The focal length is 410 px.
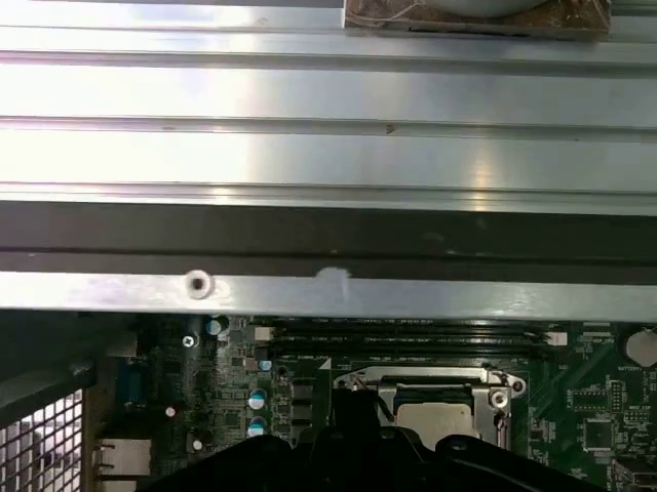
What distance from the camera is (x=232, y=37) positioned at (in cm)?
24.6

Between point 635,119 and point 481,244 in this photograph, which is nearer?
point 481,244

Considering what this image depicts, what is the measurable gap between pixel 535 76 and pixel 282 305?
0.26 metres

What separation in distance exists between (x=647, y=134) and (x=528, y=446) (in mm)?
202

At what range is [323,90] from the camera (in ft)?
0.81

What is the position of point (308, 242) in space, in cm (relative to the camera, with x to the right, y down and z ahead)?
(-0.3, -0.1, 6.8)

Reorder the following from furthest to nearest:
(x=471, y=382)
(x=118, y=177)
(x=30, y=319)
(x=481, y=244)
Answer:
1. (x=118, y=177)
2. (x=471, y=382)
3. (x=30, y=319)
4. (x=481, y=244)

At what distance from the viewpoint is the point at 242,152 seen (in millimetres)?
246

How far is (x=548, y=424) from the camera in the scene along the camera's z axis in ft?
0.71

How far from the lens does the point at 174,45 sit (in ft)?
0.80

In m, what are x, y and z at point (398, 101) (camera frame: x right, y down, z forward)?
(0.044, -0.091, 0.248)

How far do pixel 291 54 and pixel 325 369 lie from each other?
0.612 feet

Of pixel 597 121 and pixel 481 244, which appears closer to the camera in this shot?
pixel 481 244

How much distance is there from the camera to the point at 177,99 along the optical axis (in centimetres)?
24.5

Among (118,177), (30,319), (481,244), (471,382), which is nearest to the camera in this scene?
(481,244)

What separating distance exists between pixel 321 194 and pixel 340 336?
8.6 cm

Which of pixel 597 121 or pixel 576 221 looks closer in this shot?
pixel 576 221

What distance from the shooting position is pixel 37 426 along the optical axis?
0.15 m

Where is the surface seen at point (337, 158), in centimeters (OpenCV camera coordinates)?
(0.7, -5.6, 24.7)

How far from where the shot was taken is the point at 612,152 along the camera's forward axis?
0.25 metres

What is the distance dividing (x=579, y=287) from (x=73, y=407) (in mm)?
193

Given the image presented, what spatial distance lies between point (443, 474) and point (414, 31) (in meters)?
0.24

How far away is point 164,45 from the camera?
0.803ft
